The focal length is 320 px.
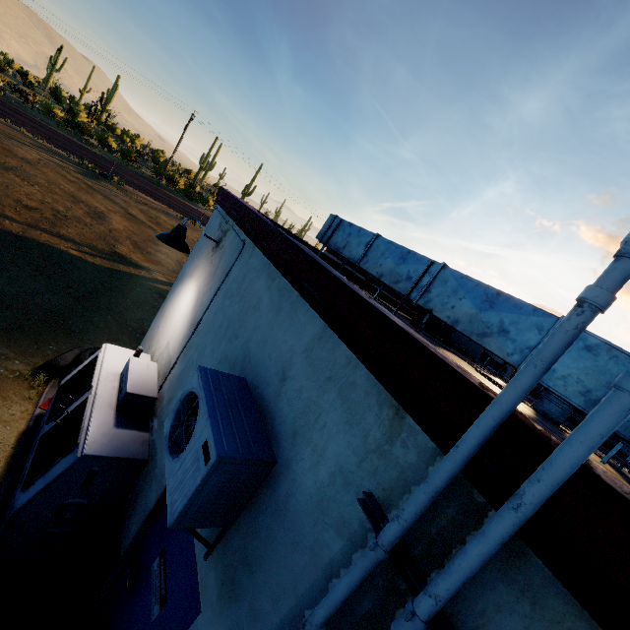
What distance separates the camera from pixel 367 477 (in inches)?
54.4

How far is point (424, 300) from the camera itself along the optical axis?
271 cm

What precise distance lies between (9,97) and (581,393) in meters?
41.8

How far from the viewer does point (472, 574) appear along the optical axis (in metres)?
0.90

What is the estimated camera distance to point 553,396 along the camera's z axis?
465 centimetres

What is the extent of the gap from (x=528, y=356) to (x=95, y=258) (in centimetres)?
1274

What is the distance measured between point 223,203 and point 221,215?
0.61 ft

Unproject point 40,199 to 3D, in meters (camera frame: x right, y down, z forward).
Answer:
(-10.88, -4.59, 12.50)

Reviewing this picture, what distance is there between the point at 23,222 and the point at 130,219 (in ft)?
24.1

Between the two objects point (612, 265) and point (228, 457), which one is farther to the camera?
point (228, 457)

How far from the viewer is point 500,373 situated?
29.2 ft

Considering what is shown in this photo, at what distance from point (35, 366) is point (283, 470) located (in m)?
5.90

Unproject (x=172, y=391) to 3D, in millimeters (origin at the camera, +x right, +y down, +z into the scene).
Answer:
(-1643, 881, 3639)

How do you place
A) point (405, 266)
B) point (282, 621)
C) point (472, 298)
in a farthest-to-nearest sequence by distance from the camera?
point (405, 266)
point (472, 298)
point (282, 621)

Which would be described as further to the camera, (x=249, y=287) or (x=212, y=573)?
(x=249, y=287)

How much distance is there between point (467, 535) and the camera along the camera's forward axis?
1.04 meters

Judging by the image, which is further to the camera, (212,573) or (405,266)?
(405,266)

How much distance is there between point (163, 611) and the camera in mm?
2295

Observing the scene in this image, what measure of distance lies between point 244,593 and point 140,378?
9.62 ft

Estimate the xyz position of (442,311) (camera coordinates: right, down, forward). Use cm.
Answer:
(103, -3, 255)

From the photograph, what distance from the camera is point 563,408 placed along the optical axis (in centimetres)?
455

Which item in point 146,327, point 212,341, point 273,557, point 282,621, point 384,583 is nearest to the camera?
point 384,583

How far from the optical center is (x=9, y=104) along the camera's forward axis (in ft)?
80.8
